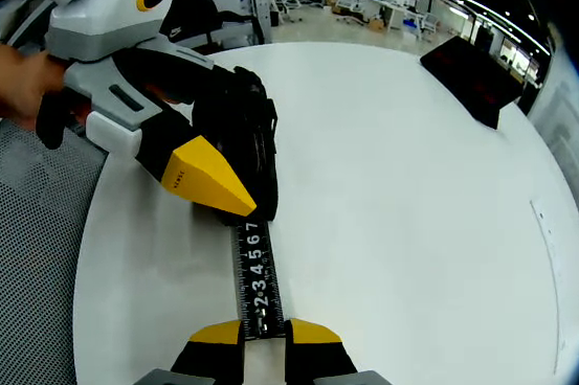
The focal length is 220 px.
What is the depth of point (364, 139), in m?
0.197
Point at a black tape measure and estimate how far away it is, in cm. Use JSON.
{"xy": [261, 315], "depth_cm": 10.6}
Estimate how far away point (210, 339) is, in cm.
8.0
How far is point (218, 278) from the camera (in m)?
0.145
